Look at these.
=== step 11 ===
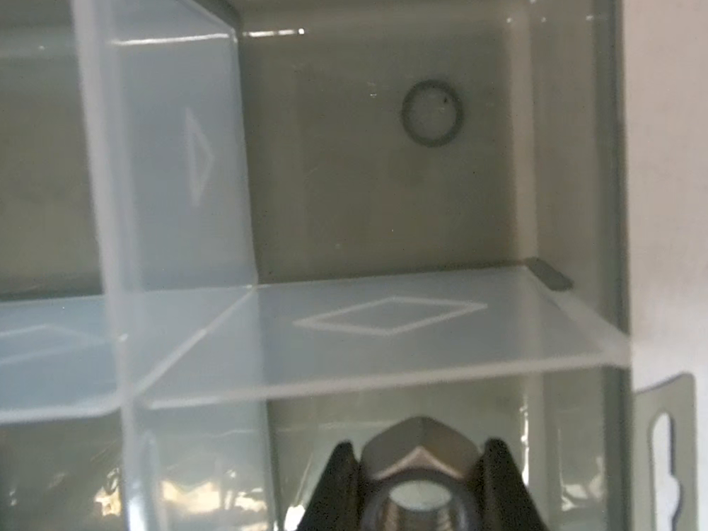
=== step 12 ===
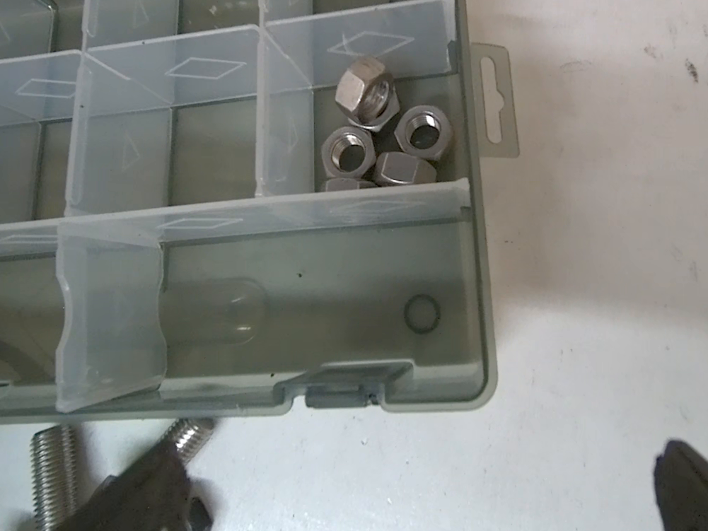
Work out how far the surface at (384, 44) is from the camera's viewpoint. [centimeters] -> 18.5
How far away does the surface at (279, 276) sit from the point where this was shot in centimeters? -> 22.2
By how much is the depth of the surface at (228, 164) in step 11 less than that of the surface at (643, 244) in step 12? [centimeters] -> 7.3
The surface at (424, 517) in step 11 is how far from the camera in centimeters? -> 9.4
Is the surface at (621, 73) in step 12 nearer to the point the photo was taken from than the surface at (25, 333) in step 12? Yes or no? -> Yes
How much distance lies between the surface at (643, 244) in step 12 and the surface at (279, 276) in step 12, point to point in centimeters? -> 15.8
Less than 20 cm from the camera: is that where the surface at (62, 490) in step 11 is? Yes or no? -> Yes
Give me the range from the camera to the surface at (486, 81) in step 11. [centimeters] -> 11.0
